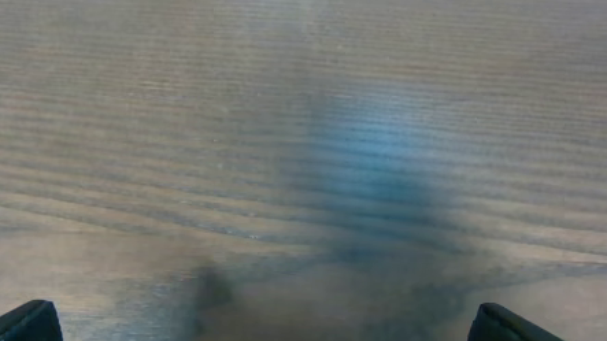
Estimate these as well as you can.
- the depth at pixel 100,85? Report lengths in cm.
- From the viewpoint of this photo, pixel 100,85 is 21.8 centimetres away.
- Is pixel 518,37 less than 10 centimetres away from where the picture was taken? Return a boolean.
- False
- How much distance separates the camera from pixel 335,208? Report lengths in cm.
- The distance between the lens and pixel 335,208 is 19.6 centimetres.
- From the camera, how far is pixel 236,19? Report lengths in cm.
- The depth of pixel 236,19 is 24.4 centimetres.
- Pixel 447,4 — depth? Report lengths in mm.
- Along the camera's viewing axis, pixel 447,4 is 259 millimetres out.
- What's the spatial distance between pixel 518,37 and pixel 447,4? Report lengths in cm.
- Straight-line distance, pixel 518,37 to pixel 447,4: 4.2 centimetres.
